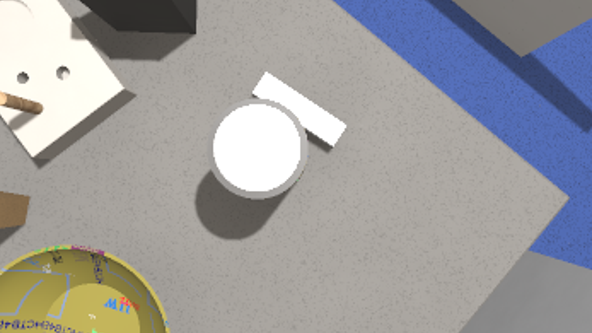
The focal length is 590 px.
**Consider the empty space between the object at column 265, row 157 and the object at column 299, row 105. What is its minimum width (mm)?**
4 mm

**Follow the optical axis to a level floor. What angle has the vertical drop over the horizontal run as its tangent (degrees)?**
89 degrees

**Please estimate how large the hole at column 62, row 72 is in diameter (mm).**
10 mm

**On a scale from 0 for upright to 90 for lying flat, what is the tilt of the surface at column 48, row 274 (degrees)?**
36 degrees

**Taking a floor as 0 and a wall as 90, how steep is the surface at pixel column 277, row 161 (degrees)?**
0 degrees

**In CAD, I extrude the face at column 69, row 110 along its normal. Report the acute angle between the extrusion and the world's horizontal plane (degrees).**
90 degrees

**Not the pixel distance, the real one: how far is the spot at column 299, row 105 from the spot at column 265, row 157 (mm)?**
124 mm

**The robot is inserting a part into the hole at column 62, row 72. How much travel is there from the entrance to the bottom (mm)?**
11 mm

